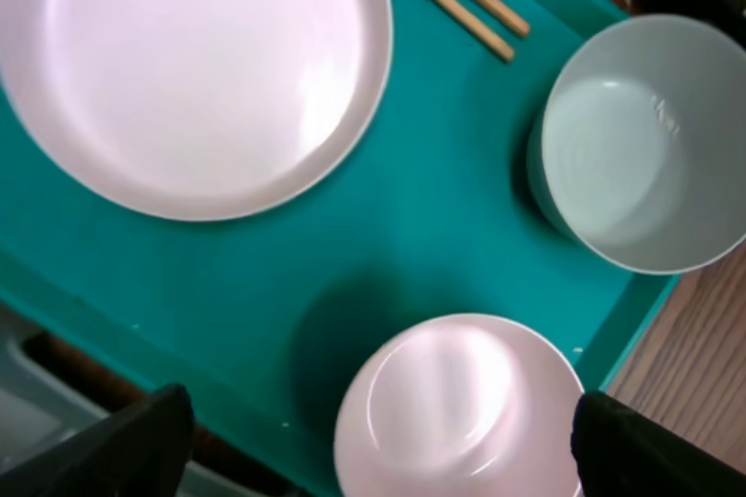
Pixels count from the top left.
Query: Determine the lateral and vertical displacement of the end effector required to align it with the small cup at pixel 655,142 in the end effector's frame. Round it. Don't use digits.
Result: Six inches right, then one inch up.
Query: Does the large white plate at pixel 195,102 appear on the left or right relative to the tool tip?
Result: Left.
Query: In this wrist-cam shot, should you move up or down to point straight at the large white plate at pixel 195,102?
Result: Up.
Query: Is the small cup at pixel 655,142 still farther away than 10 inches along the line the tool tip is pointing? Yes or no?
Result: No.
